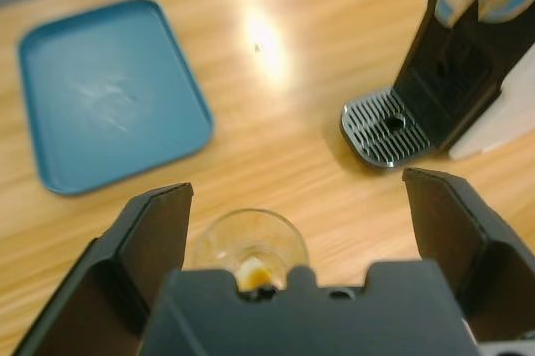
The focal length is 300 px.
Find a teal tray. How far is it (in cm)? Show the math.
Pixel: (108, 93)
Endpoints: (28, 122), (187, 63)
Size in pixels = √((187 - 28)² + (122 - 63)²) = 170 px
Real size ≈ 17.1 cm
Depth = focal length · real size / size in pixels = 300 · 17.1 / 170 = 30.2 cm
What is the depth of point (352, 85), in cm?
34.0
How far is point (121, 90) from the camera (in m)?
0.321
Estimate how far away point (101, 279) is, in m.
0.073
